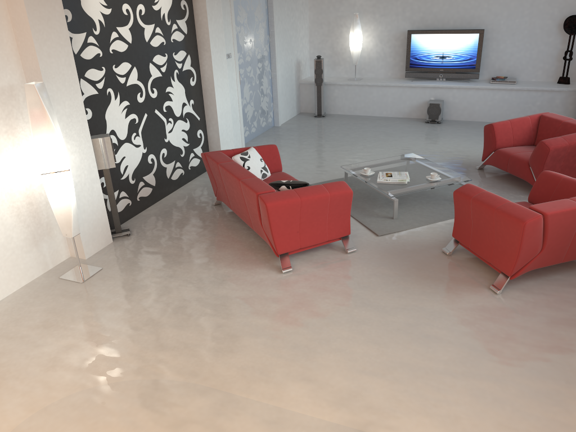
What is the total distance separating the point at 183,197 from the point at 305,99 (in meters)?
4.82

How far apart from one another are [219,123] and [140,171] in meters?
1.61

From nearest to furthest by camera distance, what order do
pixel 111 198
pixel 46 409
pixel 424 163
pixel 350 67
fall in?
1. pixel 46 409
2. pixel 111 198
3. pixel 424 163
4. pixel 350 67

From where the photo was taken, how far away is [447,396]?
3.15 m

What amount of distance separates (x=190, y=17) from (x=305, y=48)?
14.0 ft

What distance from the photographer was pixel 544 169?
5.74 metres

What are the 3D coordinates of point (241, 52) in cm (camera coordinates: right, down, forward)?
(-75, -262, 799)

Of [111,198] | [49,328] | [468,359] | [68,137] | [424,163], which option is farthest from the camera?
[424,163]

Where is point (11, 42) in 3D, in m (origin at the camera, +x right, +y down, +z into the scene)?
(-2.31, -1.45, 4.17)

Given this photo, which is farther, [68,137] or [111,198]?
[111,198]

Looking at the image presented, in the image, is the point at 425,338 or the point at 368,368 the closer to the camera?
the point at 368,368

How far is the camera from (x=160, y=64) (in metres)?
6.01

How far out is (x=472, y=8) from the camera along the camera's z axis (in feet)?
29.7

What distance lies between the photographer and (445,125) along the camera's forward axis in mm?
9039

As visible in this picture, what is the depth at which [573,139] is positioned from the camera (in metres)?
5.70

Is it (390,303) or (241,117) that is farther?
(241,117)

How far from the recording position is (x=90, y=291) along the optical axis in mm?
4458

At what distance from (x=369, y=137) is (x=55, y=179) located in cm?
557

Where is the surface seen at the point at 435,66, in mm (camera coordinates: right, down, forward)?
(2788, -2841, 9454)

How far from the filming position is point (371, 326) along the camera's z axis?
383 centimetres

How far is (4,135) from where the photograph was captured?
4.22 m

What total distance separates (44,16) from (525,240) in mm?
4351

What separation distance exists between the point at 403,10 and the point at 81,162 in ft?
23.5
